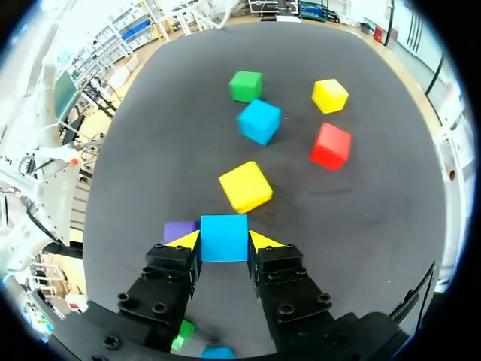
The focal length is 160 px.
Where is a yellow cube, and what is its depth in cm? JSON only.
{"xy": [246, 186], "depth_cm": 12.1}
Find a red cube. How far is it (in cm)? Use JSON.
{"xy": [330, 147], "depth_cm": 11.7}
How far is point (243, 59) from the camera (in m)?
0.225
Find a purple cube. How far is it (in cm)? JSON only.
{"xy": [179, 229], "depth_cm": 12.0}
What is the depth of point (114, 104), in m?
1.757
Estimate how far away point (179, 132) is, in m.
0.192
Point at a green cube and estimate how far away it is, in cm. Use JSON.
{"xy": [246, 86], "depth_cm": 16.1}
